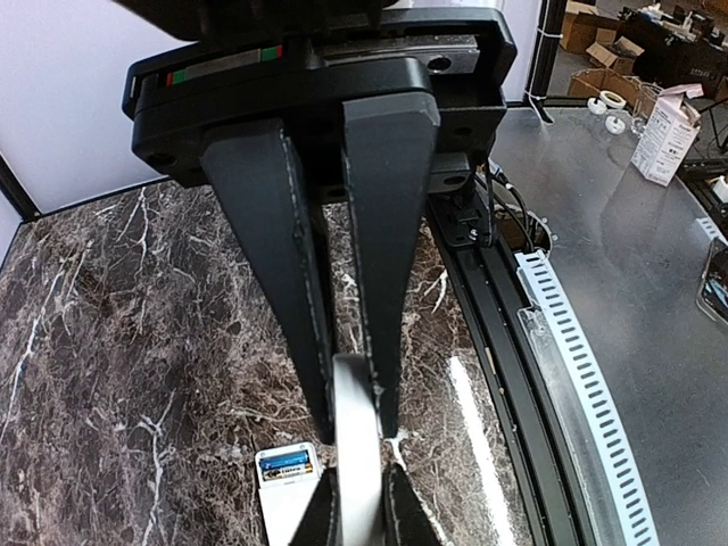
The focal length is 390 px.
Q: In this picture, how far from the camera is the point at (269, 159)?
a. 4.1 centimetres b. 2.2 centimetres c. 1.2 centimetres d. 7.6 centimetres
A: d. 7.6 centimetres
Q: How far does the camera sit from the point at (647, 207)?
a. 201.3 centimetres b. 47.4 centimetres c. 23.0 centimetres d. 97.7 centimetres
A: b. 47.4 centimetres
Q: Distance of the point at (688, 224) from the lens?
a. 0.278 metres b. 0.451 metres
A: b. 0.451 metres
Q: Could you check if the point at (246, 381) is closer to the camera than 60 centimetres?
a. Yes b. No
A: a. Yes
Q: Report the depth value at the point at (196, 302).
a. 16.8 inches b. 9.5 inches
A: a. 16.8 inches
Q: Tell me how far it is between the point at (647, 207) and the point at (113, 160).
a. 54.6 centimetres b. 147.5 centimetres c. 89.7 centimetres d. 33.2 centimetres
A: c. 89.7 centimetres
